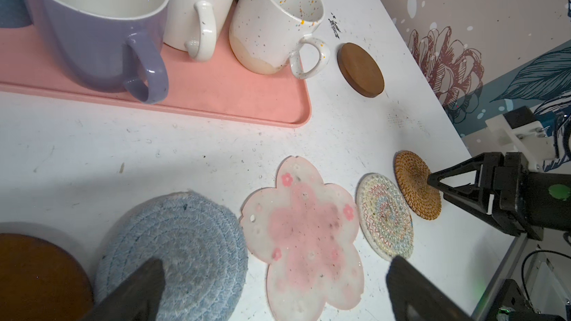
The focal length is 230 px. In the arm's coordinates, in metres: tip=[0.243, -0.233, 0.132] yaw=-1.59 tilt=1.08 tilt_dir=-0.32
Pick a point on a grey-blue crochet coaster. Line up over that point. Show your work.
Grey-blue crochet coaster: pixel (182, 228)
Where the gripper would land: (199, 275)
Gap right in the image ≈ -0.019 m
Gap up in the image ≈ 0.031 m
Image right, in the arm's axes = (cos(yaw), sin(yaw)) = (cos(-1.59), sin(-1.59)) = (-0.019, -1.000)
Image up, in the arm's axes = (-sin(yaw), cos(yaw)) = (1.000, -0.019)
Move = gap right * image right + gap up * image up = -0.019 * (-0.019, -1.000) + 0.031 * (1.000, -0.019) = (0.031, 0.018) m
Goal = tip + move = (0.243, -0.233) + (0.031, 0.018) = (0.274, -0.215) m
Length of the move = sqrt(0.031^2 + 0.018^2) = 0.036 m
Lined up to begin with (within 0.02 m)? 0.036 >= 0.02, so no
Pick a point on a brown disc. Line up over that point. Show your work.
Brown disc: pixel (412, 171)
Where the gripper would land: (199, 275)
Gap right in the image ≈ 0.328 m
Gap up in the image ≈ 0.142 m
Image right, in the arm's axes = (cos(yaw), sin(yaw)) = (cos(-1.59), sin(-1.59)) = (-0.019, -1.000)
Image up, in the arm's axes = (-sin(yaw), cos(yaw)) = (1.000, -0.019)
Move = gap right * image right + gap up * image up = 0.328 * (-0.019, -1.000) + 0.142 * (1.000, -0.019) = (0.136, -0.331) m
Goal = tip + move = (0.243, -0.233) + (0.136, -0.331) = (0.379, -0.564) m
Length of the move = sqrt(0.136^2 + (-0.331)^2) = 0.358 m
Lined up to begin with (within 0.02 m)? 0.358 >= 0.02, so no
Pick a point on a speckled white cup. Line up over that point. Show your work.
Speckled white cup: pixel (279, 14)
Where the gripper would land: (199, 275)
Gap right in the image ≈ 0.022 m
Gap up in the image ≈ 0.203 m
Image right, in the arm's axes = (cos(yaw), sin(yaw)) = (cos(-1.59), sin(-1.59)) = (-0.019, -1.000)
Image up, in the arm's axes = (-sin(yaw), cos(yaw)) = (1.000, -0.019)
Move = gap right * image right + gap up * image up = 0.022 * (-0.019, -1.000) + 0.203 * (1.000, -0.019) = (0.203, -0.026) m
Goal = tip + move = (0.243, -0.233) + (0.203, -0.026) = (0.446, -0.259) m
Length of the move = sqrt(0.203^2 + (-0.026)^2) = 0.205 m
Lined up to begin with (within 0.02 m)? 0.205 >= 0.02, so no
